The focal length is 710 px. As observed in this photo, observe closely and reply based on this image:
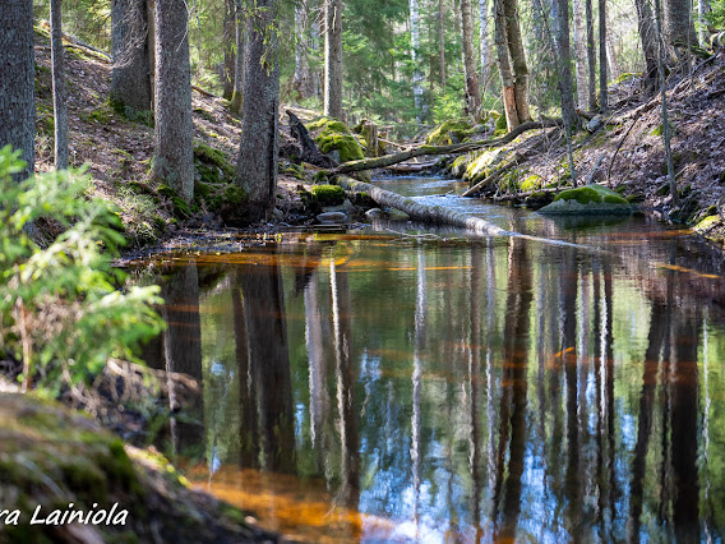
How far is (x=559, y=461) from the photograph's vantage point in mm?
4089

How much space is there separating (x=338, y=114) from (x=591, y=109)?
8.79 m

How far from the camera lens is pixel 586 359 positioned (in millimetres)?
5895

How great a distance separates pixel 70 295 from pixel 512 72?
68.0ft

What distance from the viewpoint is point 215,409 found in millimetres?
4911

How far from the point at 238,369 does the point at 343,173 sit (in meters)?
15.1

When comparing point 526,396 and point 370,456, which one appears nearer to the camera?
point 370,456

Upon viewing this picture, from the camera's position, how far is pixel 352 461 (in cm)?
418

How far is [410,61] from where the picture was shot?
133 ft

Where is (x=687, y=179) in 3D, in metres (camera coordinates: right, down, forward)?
(6.76, -1.93, 14.94)

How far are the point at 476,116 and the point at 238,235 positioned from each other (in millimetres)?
20088

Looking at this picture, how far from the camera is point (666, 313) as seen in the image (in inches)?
286

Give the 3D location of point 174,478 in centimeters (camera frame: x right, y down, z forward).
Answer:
(-85, 93, 321)

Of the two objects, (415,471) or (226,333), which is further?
(226,333)

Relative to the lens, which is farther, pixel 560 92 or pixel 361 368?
pixel 560 92

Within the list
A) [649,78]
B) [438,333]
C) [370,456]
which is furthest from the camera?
[649,78]

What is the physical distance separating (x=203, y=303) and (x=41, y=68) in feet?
35.7

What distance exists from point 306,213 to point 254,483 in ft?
43.5

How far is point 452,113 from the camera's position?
40.3 m

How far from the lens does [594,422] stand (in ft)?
15.2

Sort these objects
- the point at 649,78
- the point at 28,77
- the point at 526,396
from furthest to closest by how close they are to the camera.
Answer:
the point at 649,78 > the point at 28,77 > the point at 526,396

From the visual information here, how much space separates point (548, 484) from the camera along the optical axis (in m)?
3.85

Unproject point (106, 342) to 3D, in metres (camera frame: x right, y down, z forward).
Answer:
(-1.16, 0.32, 3.20)
